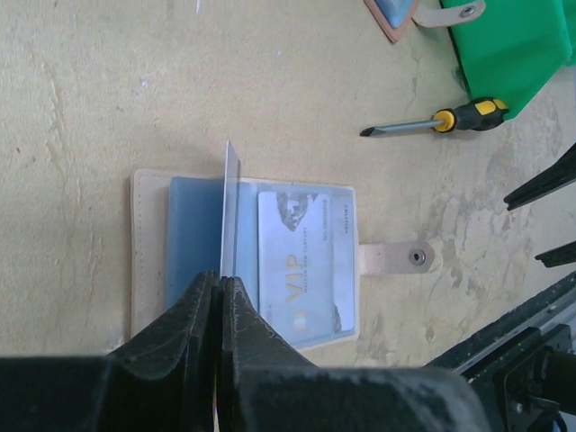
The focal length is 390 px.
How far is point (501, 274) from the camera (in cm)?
40.9
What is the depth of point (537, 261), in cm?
46.8
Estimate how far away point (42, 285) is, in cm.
15.8
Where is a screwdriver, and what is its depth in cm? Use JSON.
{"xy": [477, 116], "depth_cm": 33.3}
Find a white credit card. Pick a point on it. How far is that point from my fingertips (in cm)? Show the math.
Where the fingertips would meet: pixel (219, 283), depth ≈ 14.8 cm
White credit card: pixel (297, 263), depth ≈ 22.6 cm
Forward = object depth - fingertip depth = 22.6 - 14.8 = 7.8 cm
Right of the fingertips ≈ 4.1 cm
Down from the fingertips ≈ 0.1 cm
Straight-line distance = √(forward² + right² + down²) = √(7.8² + 4.1² + 0.1²) = 8.8 cm
